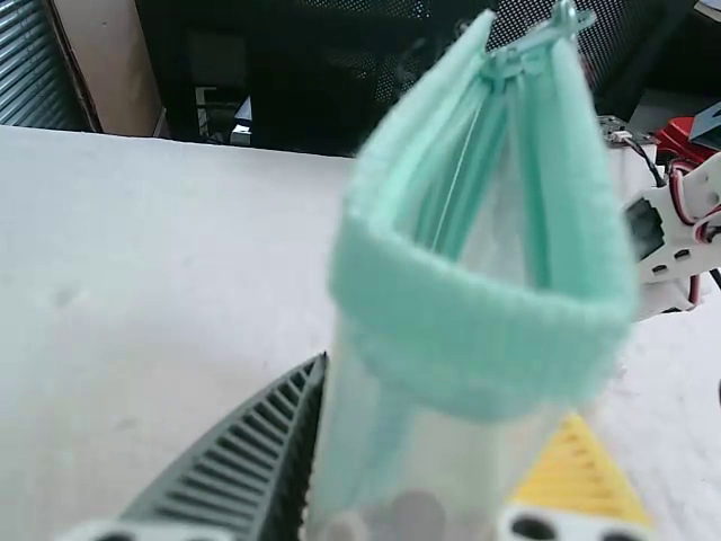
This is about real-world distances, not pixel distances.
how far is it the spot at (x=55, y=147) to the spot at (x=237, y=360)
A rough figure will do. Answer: approximately 281 mm
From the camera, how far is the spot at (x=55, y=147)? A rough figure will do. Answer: approximately 438 mm
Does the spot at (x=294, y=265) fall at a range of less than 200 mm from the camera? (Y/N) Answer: N
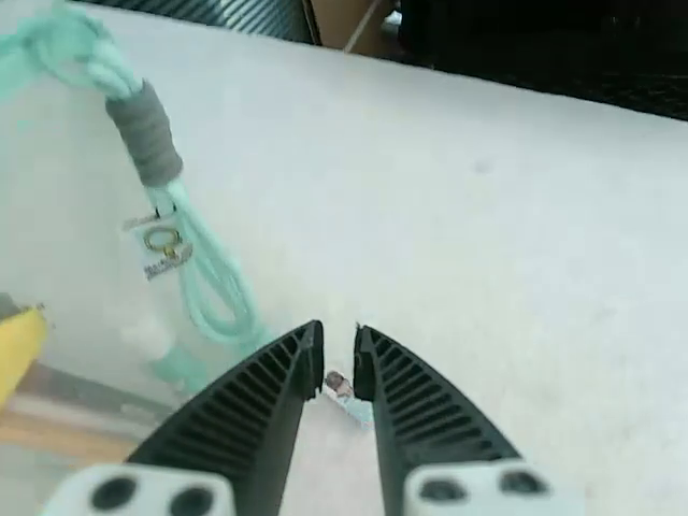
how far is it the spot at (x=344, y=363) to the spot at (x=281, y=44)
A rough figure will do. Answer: approximately 344 mm
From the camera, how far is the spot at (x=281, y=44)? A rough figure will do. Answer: approximately 483 mm
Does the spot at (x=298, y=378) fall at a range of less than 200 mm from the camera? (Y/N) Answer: Y
